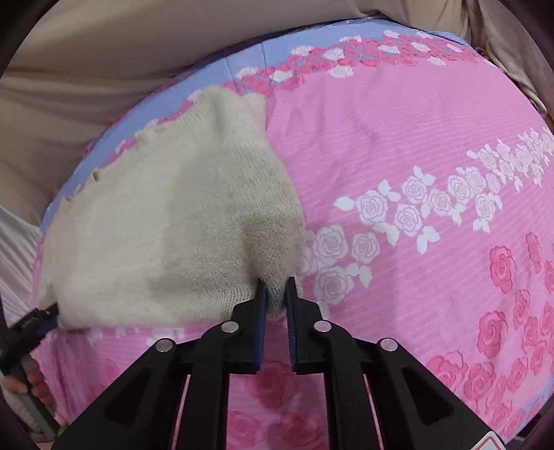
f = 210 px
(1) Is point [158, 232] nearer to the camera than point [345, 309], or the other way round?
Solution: Point [345, 309]
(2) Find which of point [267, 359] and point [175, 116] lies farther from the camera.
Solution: Point [175, 116]
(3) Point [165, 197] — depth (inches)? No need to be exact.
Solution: 7 in
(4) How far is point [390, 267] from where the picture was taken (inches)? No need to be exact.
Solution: 5 in
